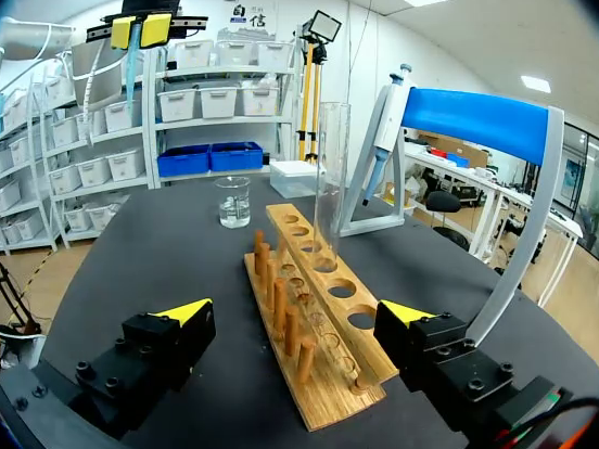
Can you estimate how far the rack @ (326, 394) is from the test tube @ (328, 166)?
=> 17 cm.
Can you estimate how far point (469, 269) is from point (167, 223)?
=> 58 cm.
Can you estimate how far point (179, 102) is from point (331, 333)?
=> 175 cm.
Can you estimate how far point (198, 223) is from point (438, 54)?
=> 423 cm.
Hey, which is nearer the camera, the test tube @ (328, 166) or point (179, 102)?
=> The test tube @ (328, 166).
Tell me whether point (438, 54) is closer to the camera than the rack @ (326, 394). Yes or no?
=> No.
